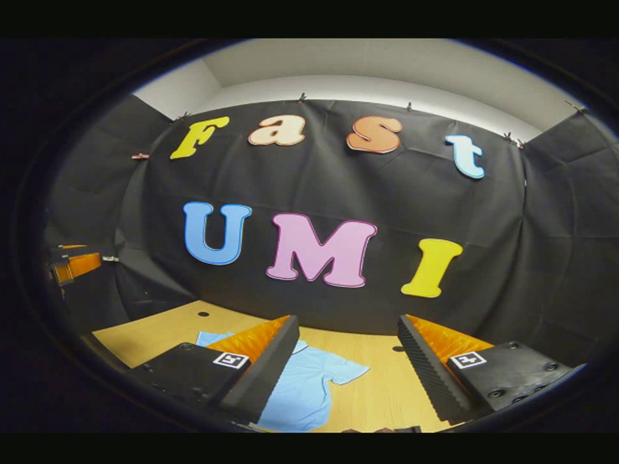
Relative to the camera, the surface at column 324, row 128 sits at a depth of 67 cm.
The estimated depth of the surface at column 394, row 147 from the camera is 61 cm.
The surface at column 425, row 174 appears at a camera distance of 59 cm.
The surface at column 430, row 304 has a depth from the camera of 59 cm.
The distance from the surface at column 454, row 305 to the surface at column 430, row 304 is 10 cm.
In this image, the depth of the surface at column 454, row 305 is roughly 57 cm.
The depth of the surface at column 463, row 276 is 56 cm.
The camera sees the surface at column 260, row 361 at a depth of 8 cm.
